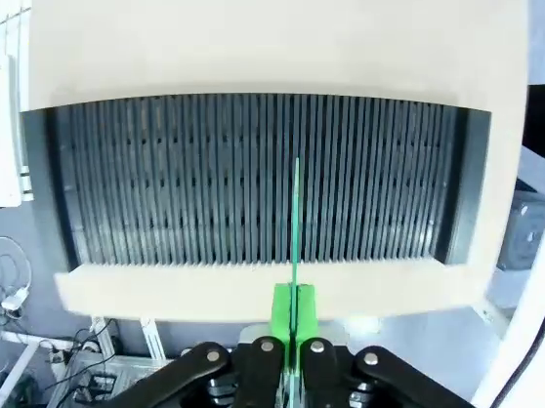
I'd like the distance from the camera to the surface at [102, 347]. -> 133.3 cm.
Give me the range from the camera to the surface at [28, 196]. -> 48.5 cm.
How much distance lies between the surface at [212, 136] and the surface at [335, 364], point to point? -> 26.7 cm.
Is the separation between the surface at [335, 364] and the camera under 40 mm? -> No.
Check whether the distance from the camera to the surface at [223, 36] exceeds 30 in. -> No.
